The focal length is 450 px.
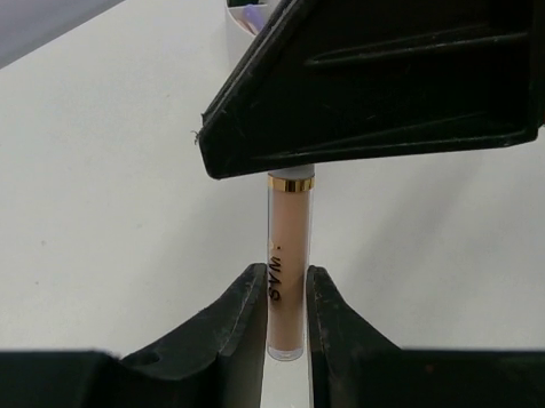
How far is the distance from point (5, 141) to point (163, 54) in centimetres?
20.2

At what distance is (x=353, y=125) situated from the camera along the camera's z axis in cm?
10.9

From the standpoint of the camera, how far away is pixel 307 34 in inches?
3.99

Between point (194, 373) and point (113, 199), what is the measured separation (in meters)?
0.410

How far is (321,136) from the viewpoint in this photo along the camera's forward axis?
11.1cm

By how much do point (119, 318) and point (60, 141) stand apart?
0.686 ft

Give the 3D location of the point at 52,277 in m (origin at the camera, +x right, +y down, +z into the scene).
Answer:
(-0.191, 0.064, 0.398)

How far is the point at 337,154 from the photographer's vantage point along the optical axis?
111 millimetres

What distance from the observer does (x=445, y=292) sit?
0.407 metres

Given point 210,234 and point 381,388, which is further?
point 210,234

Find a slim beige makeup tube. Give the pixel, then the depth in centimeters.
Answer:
[290, 253], 13.9 centimeters

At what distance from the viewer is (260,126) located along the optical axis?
0.359ft

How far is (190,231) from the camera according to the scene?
0.429 metres

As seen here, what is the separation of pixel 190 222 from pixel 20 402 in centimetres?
40.7

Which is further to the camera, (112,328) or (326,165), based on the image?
(326,165)

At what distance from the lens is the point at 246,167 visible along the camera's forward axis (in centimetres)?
11.3

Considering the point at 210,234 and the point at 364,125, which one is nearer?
the point at 364,125

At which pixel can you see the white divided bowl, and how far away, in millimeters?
[237,38], 466 millimeters

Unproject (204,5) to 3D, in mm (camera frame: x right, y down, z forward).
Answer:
(-91, -268, 620)
